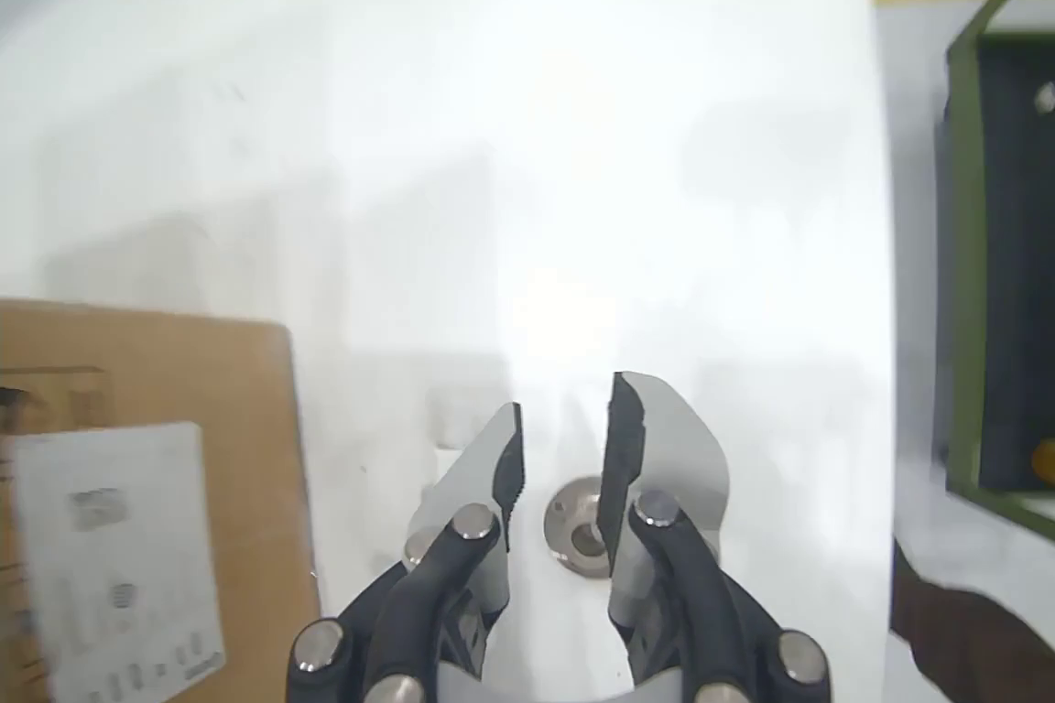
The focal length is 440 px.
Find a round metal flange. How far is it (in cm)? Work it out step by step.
Pixel: (571, 514)
Endpoints: (570, 483), (579, 574)
Span in the image = √((579 − 570)² + (574 − 483)²) = 91 px
Real span ≈ 4.6 cm
Distance from the camera = focal length × real span / span in the image = 440 × 4.6 / 91 = 22.2 cm
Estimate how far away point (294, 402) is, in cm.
26.8
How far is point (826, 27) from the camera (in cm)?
18.5
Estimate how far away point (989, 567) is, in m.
0.730
